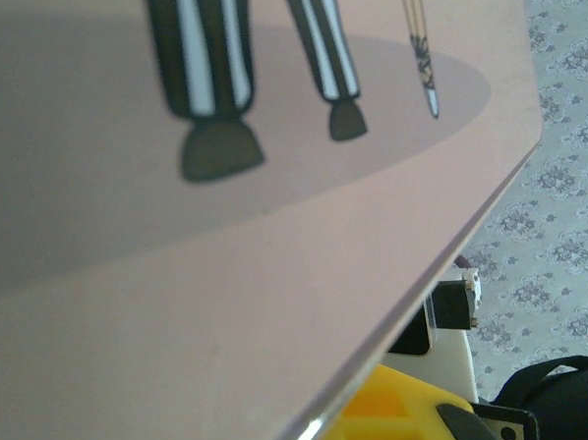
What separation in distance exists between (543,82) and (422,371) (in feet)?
1.981

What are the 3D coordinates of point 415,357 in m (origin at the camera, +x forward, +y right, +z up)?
(0.190, 0.060, -0.068)

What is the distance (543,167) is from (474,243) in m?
0.157

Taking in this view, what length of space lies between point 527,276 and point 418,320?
0.529m

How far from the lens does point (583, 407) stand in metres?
0.205

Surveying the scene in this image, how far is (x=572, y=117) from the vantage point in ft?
1.933

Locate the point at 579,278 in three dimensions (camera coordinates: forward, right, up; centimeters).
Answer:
(58.5, 43.5, -8.9)

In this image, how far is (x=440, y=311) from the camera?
186 mm

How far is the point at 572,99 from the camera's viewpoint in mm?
589

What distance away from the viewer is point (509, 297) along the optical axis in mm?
619

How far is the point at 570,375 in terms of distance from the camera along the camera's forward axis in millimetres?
218

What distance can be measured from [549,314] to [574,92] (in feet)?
1.132

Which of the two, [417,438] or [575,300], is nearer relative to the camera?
[417,438]

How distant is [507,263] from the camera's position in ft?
2.037

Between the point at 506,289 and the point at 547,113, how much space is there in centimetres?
28.5

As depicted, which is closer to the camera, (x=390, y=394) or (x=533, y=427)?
(x=390, y=394)

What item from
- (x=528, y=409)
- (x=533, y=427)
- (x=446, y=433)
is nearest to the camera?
(x=446, y=433)

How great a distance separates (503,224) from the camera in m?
0.624

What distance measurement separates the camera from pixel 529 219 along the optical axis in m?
0.610

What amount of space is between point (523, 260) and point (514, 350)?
0.144 m

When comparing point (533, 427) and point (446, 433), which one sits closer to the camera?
point (446, 433)

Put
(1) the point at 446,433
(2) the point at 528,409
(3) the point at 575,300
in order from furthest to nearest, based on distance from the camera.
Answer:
1. (3) the point at 575,300
2. (2) the point at 528,409
3. (1) the point at 446,433

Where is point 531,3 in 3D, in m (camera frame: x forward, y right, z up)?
(0.609, 0.378, 0.345)
